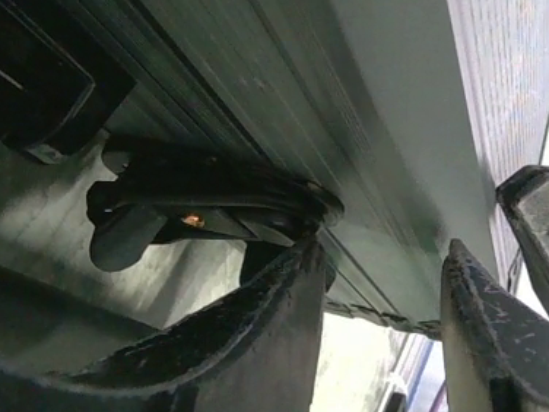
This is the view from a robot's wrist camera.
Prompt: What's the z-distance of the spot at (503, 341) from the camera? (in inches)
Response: 3.2

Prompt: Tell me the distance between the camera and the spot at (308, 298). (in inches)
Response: 4.9

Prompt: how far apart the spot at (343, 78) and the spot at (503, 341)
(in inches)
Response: 1.7

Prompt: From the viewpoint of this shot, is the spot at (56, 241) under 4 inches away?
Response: nope

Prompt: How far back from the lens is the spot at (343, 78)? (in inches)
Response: 3.6

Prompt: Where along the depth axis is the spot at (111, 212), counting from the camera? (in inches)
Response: 6.0

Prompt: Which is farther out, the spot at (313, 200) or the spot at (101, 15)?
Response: spot at (313, 200)

